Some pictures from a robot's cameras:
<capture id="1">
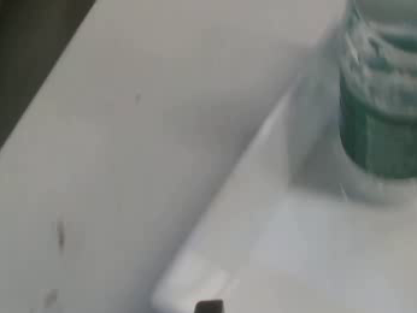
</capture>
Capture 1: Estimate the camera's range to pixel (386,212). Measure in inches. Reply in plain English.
Around 15.3 in.

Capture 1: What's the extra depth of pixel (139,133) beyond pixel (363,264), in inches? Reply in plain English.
It's 2.3 in farther away.

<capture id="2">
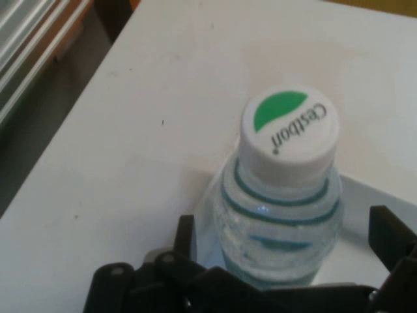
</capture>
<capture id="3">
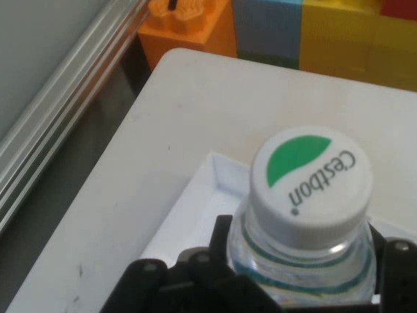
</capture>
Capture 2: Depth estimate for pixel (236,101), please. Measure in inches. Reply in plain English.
The camera is 14.4 in from pixel (236,101).

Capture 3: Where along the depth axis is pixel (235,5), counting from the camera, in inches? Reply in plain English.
Its depth is about 39.4 in.

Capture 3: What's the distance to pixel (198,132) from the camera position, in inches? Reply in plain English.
Close to 25.0 in.

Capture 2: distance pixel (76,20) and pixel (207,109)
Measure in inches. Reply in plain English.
It comes to 11.3 in.

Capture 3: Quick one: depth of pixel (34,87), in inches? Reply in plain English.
Depth: 28.8 in.

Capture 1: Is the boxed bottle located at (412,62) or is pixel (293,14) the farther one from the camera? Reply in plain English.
Pixel (293,14) is the farther one.

